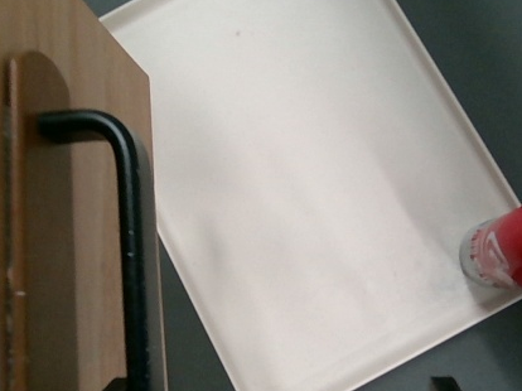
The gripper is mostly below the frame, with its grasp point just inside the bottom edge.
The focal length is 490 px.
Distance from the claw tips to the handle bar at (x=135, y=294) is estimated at 5.4 cm.
